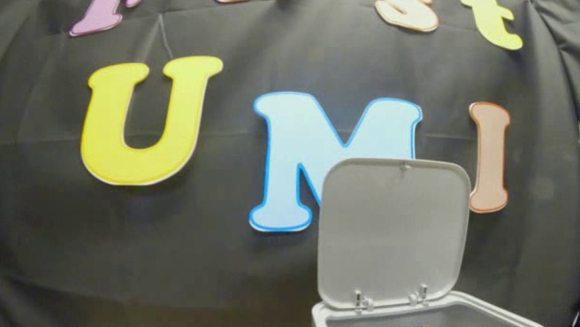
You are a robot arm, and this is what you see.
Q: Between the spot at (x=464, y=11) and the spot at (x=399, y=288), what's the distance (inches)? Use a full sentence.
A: The vector from the spot at (x=464, y=11) to the spot at (x=399, y=288) has a length of 39.2 in.
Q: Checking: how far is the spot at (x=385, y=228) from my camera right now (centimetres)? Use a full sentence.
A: The spot at (x=385, y=228) has a depth from the camera of 36.9 cm.
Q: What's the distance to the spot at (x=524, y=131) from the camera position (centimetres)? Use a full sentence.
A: From the viewpoint of this photo, the spot at (x=524, y=131) is 72.6 cm away.
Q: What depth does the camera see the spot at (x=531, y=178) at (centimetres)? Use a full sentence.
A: The distance from the camera to the spot at (x=531, y=178) is 70.1 cm.
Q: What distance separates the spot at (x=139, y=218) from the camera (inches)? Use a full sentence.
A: Seen from the camera, the spot at (x=139, y=218) lies at a depth of 24.1 in.
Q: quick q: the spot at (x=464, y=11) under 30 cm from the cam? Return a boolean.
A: false
